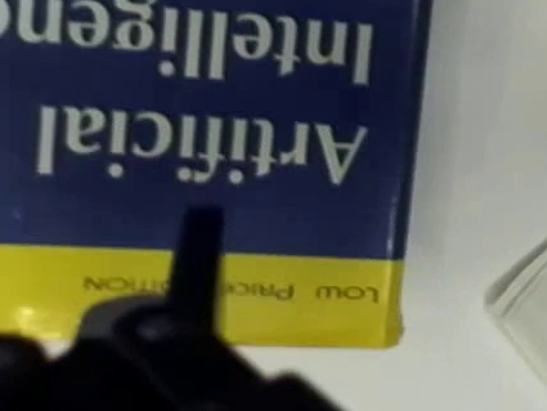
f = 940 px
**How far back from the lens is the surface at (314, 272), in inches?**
9.7 in, roughly.

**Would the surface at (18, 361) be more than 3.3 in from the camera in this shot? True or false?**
True.

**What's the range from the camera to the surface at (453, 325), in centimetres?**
Estimated at 30.1 cm.

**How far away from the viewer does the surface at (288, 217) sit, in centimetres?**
That's 24.2 cm.

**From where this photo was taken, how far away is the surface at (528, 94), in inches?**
Roughly 11.4 in from the viewpoint.

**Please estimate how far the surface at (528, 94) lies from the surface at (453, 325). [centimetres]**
Somewhere around 7.6 cm.

